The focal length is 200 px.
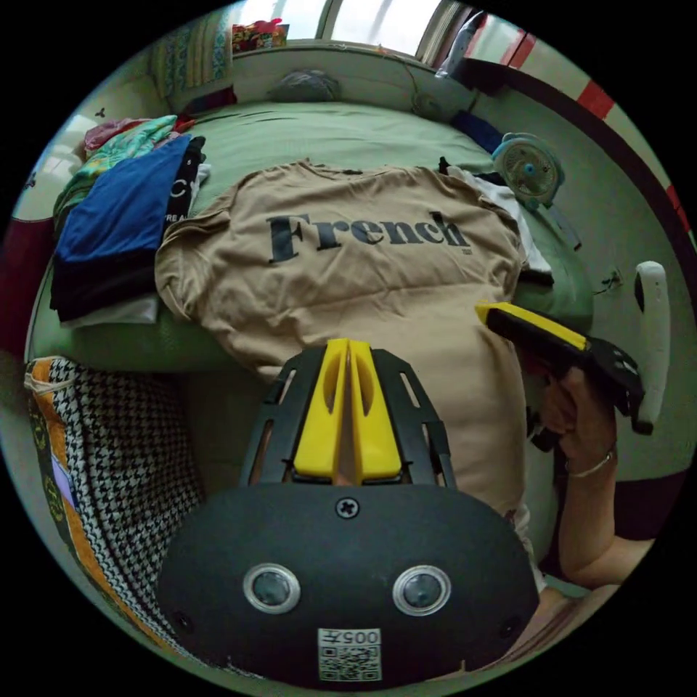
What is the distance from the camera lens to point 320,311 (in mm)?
287

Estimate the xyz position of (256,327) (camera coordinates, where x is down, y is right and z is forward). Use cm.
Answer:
(-3.7, -13.7, 27.2)

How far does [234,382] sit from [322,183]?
0.662 metres

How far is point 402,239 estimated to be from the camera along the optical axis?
0.320m

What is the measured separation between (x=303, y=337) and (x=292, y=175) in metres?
0.358

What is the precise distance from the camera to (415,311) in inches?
11.91

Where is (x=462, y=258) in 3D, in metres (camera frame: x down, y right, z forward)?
(-0.179, 0.211, 0.333)

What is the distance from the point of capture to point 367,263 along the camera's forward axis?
297 millimetres

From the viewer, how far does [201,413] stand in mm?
604

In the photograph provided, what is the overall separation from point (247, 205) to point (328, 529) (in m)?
0.440

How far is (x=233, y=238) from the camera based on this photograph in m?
0.271

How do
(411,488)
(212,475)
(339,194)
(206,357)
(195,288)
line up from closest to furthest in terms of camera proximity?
(411,488), (195,288), (206,357), (339,194), (212,475)

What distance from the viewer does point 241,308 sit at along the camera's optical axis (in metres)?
0.263

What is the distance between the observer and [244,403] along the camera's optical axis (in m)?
0.649

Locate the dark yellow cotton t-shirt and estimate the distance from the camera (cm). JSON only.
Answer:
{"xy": [348, 283], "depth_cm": 29.0}

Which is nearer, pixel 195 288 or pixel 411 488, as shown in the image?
pixel 411 488

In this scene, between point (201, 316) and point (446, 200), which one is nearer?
point (201, 316)

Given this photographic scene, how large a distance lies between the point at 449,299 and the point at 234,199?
1.449 ft
